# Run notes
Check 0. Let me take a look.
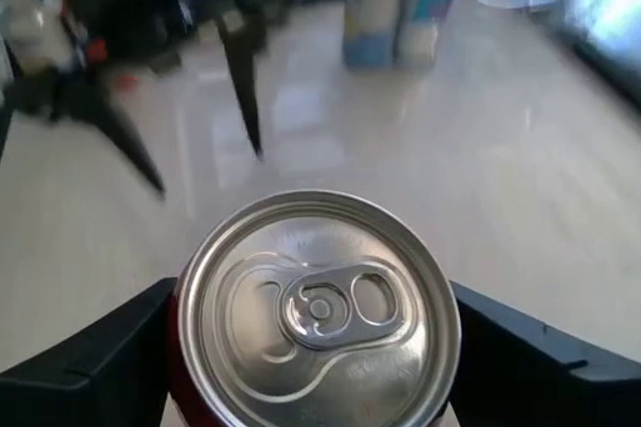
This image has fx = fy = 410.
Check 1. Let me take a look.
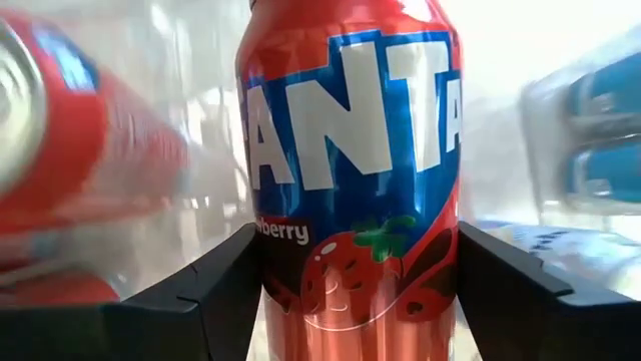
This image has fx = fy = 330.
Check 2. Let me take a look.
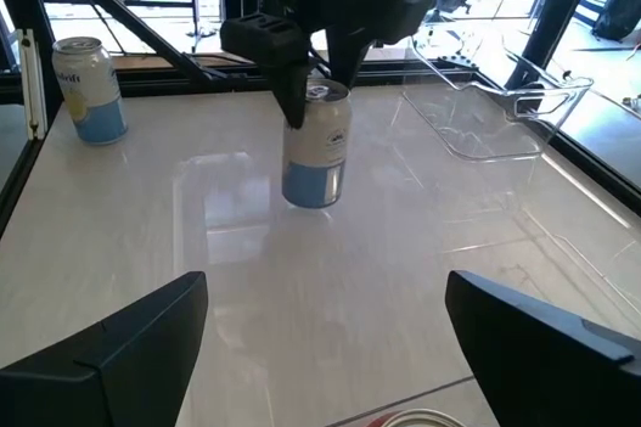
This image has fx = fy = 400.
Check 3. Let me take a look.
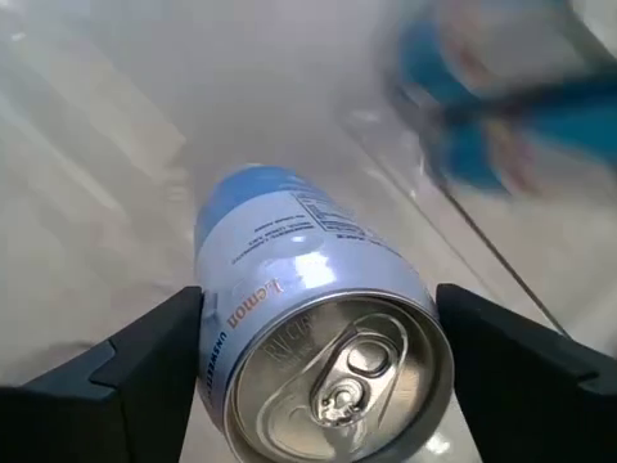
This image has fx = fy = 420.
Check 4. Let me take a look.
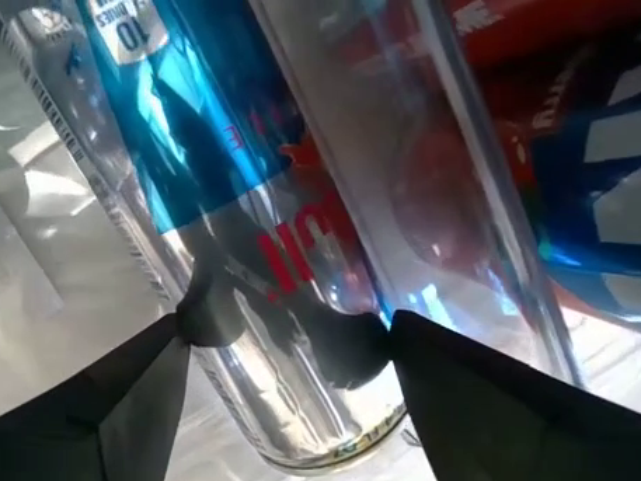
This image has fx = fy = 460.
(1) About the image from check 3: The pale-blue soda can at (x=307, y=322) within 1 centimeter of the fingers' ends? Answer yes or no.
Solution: no
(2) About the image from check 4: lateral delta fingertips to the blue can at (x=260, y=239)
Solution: 0.9 centimeters to the left
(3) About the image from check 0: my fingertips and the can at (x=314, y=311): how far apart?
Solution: 2.2 centimeters
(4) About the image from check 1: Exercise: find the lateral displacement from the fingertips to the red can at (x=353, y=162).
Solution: 0.5 centimeters to the left
